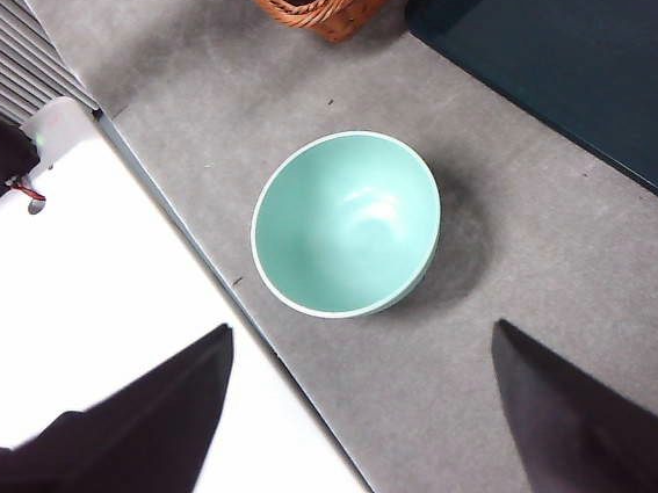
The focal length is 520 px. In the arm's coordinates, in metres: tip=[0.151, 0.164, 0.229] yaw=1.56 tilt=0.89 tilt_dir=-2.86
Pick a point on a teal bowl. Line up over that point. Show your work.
Teal bowl: pixel (346, 220)
Spot straight below the gripper: (479, 421)
Gap right in the picture ≈ -0.078 m
Gap up in the picture ≈ 0.131 m
Picture right, in the arm's axes = (cos(yaw), sin(yaw)) = (cos(1.56), sin(1.56)) = (0.011, 1.000)
Picture up, in the arm's axes = (-sin(yaw), cos(yaw)) = (-1.000, 0.011)
Move = gap right × picture right + gap up × picture up = -0.078 × (0.011, 1.000) + 0.131 × (-1.000, 0.011) = (-0.132, -0.077) m
New position = tip + move = (0.151, 0.164) + (-0.132, -0.077) = (0.019, 0.087) m
Length of the move = √((-0.132)² + (-0.077)²) = 0.153 m
Lined up before moving (within 0.02 m)? 0.153 ≥ 0.02, so no
